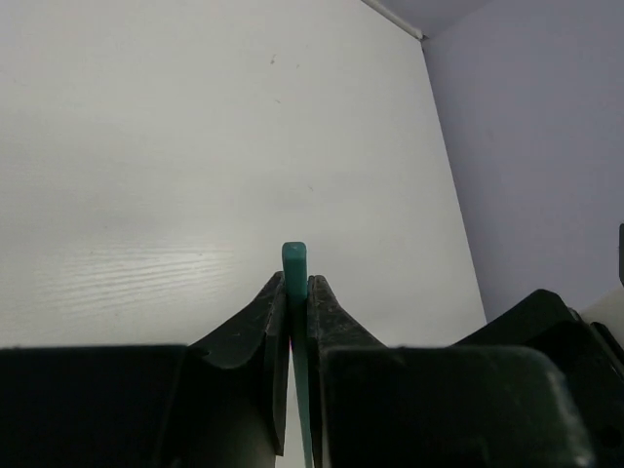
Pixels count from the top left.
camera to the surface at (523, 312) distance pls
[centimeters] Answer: 17.5 centimeters
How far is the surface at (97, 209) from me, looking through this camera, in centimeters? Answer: 27.4 centimeters
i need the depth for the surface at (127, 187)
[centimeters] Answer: 29.3 centimeters
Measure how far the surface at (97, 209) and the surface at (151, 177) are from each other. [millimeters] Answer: 51 millimeters
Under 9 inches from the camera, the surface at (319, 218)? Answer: no
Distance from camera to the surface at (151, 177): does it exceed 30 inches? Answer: no
